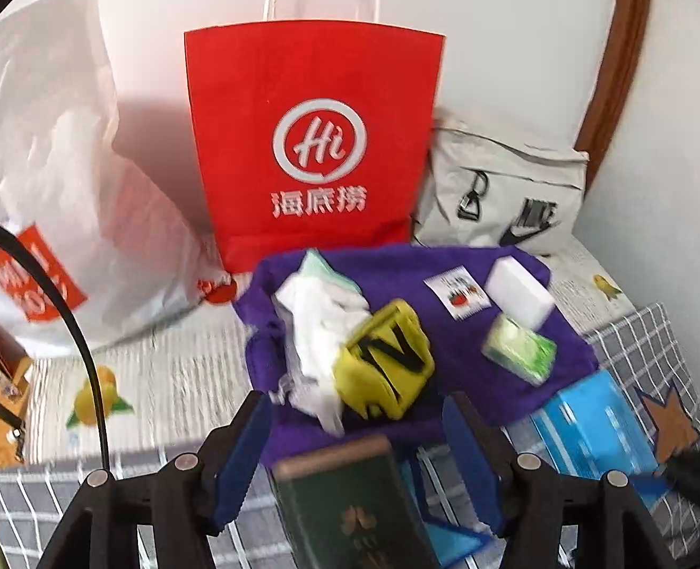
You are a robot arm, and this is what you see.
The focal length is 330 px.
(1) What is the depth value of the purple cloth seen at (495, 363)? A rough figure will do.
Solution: Looks like 31 cm.
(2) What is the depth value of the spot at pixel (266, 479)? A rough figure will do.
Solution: Looks like 21 cm.
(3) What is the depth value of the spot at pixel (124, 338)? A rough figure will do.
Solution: Looks like 29 cm.
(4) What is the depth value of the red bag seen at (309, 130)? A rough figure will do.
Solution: Looks like 27 cm.
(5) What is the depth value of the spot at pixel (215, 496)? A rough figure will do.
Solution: Looks like 6 cm.
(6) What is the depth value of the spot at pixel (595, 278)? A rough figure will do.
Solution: Looks like 46 cm.
